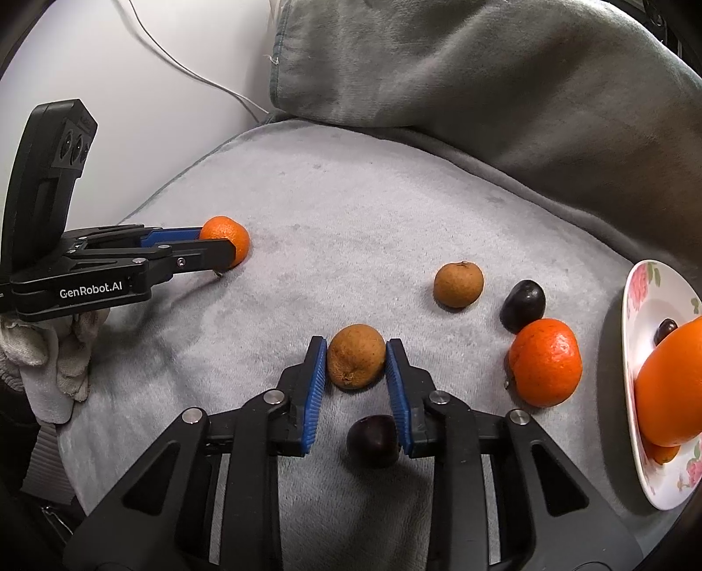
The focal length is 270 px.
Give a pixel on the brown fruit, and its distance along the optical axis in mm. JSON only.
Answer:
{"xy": [356, 361], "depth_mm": 105}

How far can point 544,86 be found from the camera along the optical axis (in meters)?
0.128

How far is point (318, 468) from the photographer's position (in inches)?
3.73

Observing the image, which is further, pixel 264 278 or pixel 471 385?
pixel 264 278

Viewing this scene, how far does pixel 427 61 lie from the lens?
0.169m

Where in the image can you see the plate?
(650, 299)

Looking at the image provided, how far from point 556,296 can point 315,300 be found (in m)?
0.149

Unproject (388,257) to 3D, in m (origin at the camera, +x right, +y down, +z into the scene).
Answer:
(0.022, -0.012, 0.164)

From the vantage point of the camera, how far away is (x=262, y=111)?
32.7 centimetres

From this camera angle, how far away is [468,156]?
8.81 inches

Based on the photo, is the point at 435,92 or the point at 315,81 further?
the point at 315,81

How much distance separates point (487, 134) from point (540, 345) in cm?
19.8

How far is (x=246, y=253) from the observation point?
17.5 centimetres

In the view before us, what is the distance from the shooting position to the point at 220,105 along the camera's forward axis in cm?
28.0

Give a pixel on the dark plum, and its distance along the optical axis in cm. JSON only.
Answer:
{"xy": [373, 440], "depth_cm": 8.9}

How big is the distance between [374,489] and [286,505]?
3.9 cm

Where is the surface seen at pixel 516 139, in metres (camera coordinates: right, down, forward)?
(0.143, -0.121, 0.183)

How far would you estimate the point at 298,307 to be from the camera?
0.148 meters

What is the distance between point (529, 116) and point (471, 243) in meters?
0.129

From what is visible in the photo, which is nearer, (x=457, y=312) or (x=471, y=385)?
(x=471, y=385)
